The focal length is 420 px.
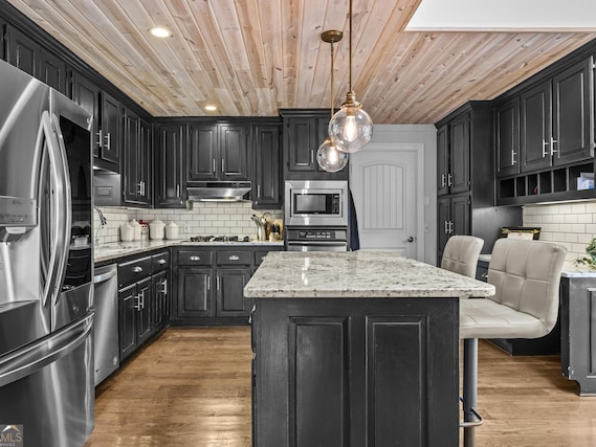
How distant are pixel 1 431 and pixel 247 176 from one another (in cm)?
376

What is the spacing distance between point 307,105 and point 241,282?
81.3 inches

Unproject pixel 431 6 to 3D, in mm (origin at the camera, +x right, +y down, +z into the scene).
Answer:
(846, -1380, 2682)

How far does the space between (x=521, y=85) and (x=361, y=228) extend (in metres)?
2.45

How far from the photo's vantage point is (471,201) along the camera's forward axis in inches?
172

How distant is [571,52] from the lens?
10.1 ft

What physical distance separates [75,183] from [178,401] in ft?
5.06

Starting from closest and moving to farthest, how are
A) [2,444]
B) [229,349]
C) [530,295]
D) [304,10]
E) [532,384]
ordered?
[2,444]
[530,295]
[304,10]
[532,384]
[229,349]

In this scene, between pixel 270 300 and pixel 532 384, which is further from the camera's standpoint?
pixel 532 384

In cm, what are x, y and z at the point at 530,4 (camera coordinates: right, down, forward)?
(146, -138, 266)

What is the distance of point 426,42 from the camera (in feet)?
9.54

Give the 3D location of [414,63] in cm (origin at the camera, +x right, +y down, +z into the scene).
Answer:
(91, -126, 331)

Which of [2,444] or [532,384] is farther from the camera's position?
[532,384]

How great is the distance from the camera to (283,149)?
4814 millimetres

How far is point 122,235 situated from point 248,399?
2.66 meters

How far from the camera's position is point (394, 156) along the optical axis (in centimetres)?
552

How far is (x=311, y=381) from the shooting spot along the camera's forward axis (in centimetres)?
160

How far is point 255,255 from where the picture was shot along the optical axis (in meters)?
4.64

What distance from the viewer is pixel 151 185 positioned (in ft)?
16.0

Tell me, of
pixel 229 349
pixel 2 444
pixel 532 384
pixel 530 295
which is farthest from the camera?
pixel 229 349

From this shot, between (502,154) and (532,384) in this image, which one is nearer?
(532,384)

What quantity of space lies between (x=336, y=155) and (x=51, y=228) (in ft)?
6.17

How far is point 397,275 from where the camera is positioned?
1858mm
